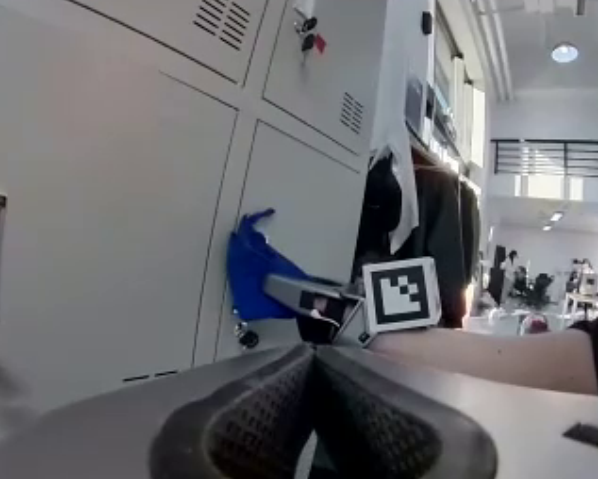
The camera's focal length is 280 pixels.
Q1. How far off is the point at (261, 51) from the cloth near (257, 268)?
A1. About 28.3 cm.

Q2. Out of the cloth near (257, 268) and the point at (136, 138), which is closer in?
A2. The point at (136, 138).

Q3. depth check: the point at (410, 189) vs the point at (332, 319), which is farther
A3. The point at (410, 189).

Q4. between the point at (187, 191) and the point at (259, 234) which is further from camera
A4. The point at (259, 234).

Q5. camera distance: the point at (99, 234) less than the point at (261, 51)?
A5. Yes.

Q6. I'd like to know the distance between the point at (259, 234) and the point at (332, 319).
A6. About 13.9 cm.

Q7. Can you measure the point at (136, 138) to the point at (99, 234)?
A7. About 9.7 cm.

